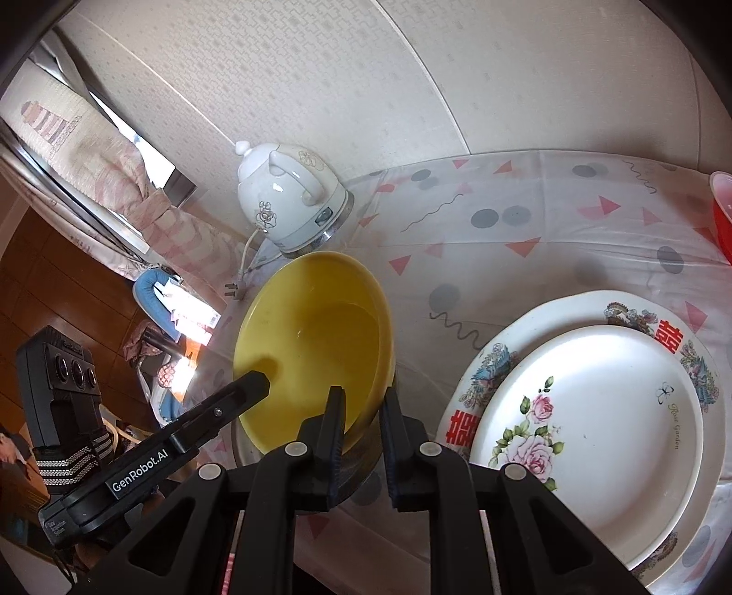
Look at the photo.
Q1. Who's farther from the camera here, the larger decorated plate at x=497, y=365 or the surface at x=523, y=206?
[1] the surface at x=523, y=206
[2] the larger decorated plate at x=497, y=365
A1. [1] the surface at x=523, y=206

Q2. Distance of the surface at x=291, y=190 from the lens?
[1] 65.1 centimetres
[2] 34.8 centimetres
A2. [2] 34.8 centimetres

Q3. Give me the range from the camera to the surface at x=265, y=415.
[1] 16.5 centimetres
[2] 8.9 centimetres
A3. [1] 16.5 centimetres

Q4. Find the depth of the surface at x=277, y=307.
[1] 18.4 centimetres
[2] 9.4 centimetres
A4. [1] 18.4 centimetres

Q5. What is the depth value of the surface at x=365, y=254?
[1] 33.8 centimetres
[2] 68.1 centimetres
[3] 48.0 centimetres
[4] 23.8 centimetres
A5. [1] 33.8 centimetres

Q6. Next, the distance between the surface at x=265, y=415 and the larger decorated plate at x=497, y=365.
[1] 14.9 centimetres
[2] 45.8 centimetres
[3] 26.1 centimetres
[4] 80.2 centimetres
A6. [1] 14.9 centimetres

